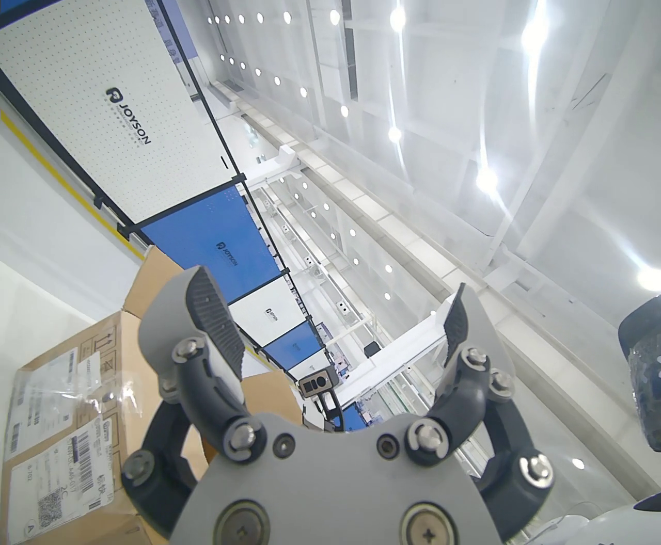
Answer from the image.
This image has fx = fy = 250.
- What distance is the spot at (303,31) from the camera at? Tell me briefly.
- About 792cm.
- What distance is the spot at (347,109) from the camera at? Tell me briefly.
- About 856cm.
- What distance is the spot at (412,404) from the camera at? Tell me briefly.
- About 783cm.
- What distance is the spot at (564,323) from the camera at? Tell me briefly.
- About 634cm.
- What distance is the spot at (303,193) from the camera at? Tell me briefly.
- About 1069cm.
